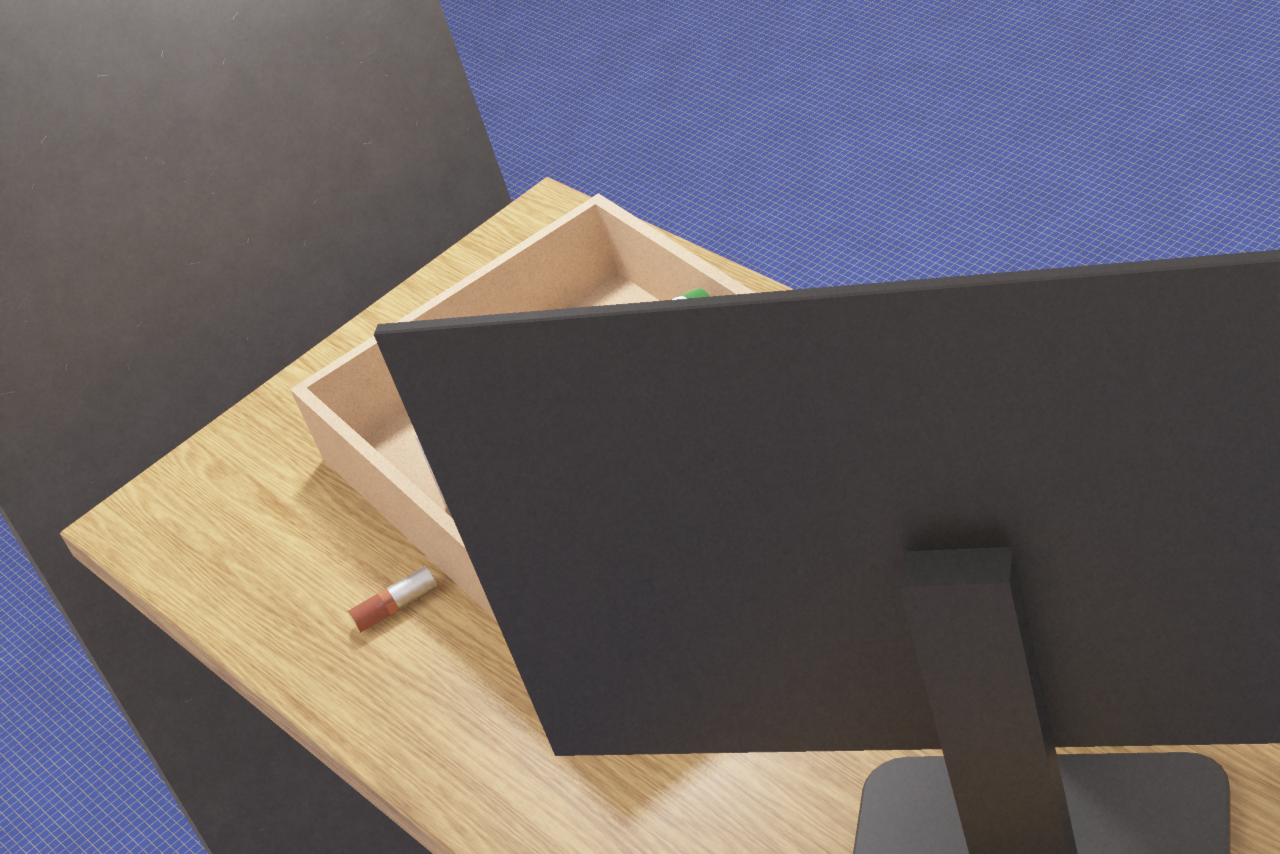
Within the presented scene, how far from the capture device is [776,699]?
1.25m

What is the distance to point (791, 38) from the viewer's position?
11.970ft

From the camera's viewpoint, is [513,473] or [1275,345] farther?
[513,473]

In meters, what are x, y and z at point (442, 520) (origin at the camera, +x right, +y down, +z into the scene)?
(-0.138, 0.065, 1.577)

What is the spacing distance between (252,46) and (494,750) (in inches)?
27.03

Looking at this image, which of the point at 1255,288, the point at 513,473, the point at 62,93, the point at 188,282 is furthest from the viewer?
the point at 188,282

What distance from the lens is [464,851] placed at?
1446mm

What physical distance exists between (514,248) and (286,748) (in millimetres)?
644

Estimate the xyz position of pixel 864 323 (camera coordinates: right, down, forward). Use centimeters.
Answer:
(10.5, -4.8, 105.0)

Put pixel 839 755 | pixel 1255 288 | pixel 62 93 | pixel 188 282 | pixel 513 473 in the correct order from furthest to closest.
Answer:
pixel 188 282
pixel 62 93
pixel 839 755
pixel 513 473
pixel 1255 288

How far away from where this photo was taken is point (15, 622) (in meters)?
3.05

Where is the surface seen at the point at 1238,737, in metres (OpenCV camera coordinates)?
(0.318, 0.165, 1.197)

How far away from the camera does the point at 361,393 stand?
176.8 centimetres

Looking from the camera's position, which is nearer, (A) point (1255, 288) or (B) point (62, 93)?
(A) point (1255, 288)

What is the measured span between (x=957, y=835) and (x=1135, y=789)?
10.8 centimetres

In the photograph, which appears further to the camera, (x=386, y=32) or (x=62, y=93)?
(x=386, y=32)

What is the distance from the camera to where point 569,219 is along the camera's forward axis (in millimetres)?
1814

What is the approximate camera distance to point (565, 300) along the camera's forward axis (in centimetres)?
184.6

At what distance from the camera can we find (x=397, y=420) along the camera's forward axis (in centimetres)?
179.4

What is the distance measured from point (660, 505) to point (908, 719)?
199 millimetres

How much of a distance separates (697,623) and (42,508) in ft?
2.86

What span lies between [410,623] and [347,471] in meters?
0.17

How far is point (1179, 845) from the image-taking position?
1297 mm
